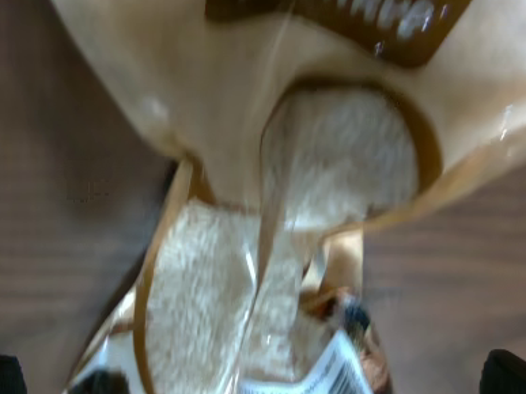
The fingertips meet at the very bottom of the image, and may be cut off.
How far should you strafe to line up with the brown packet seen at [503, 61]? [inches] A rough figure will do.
Something like 3 inches to the right.
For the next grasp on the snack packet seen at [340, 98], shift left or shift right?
Right for the snack packet seen at [340, 98].
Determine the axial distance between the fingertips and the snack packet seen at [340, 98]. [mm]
56 millimetres from the fingertips.
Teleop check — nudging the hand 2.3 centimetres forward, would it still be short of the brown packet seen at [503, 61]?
Yes
